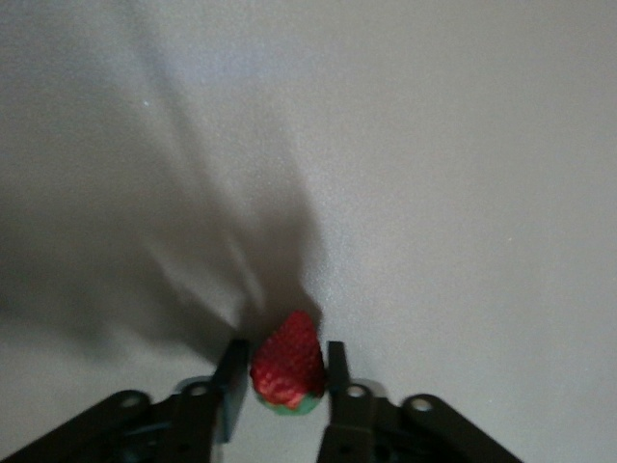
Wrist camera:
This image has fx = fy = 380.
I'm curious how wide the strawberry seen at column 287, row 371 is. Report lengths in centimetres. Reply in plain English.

Something like 2.8 cm.

